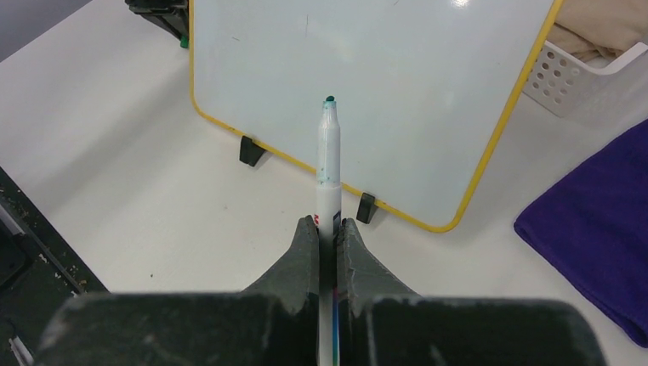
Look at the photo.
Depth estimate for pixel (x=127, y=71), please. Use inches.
21.5
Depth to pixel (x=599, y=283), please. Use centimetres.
31.2
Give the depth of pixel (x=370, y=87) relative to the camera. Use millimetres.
322
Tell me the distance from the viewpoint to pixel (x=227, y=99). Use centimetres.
42.6
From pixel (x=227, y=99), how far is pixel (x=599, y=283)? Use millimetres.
413
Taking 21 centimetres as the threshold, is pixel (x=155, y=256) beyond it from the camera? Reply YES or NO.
YES
